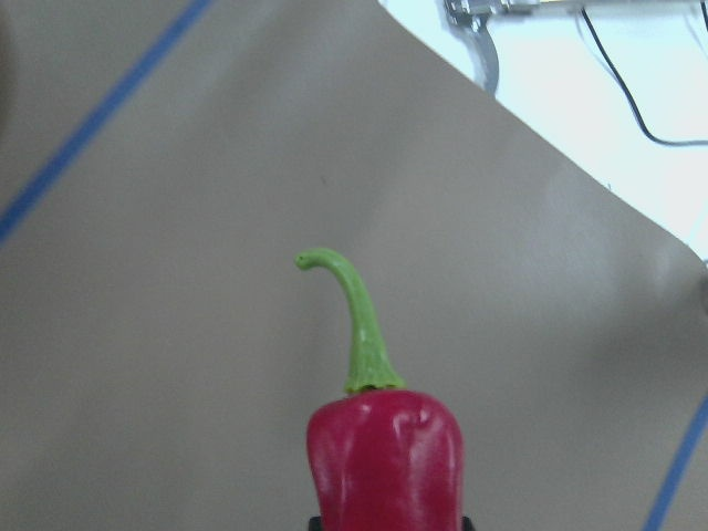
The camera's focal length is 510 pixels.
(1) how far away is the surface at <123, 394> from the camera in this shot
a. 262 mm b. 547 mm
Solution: a
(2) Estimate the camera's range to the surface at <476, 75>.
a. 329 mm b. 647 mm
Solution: a
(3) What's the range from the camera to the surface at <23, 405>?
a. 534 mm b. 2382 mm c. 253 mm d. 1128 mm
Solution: c
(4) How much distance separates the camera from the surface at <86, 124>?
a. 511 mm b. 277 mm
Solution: b
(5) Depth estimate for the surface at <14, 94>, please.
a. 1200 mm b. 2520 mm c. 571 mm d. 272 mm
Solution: d
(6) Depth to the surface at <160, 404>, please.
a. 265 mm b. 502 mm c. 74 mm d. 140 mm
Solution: a
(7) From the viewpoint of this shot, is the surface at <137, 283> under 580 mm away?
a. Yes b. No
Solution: a
